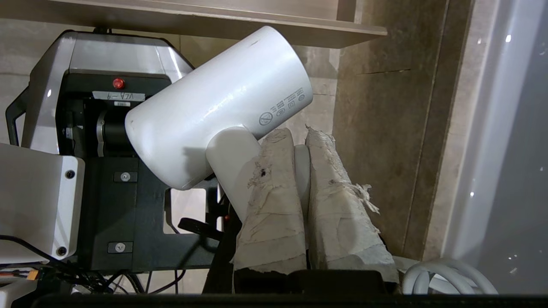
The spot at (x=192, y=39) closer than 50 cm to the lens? No.
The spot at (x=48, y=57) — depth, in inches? Looks like 25.9 in.
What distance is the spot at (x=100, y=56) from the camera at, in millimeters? 686 mm, roughly.
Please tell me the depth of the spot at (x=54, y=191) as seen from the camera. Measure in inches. Its depth is about 12.9 in.
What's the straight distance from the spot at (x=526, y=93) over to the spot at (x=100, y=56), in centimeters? It comes to 91.6 cm.
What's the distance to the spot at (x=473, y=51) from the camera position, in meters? It's roughly 0.466 m from the lens.
